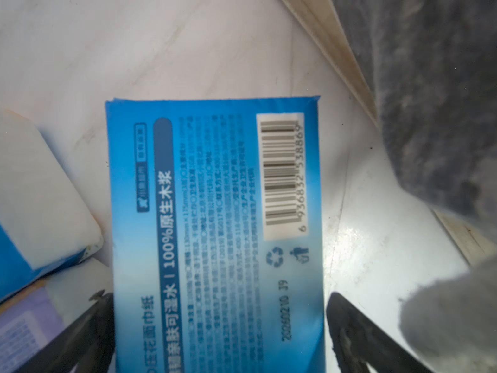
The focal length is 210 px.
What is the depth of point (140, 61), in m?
0.148
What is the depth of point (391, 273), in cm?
15.8
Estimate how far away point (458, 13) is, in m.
0.048
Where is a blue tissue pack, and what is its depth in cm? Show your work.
Pixel: (213, 197)
Edge pixels: (112, 241), (321, 237)
Span in pixels = √((321 − 112)² + (241 − 237)²) = 209 px
Physical span ≈ 8.1 cm
Distance = focal length × physical span ÷ span in pixels = 210 × 8.1 ÷ 209 = 8.1 cm
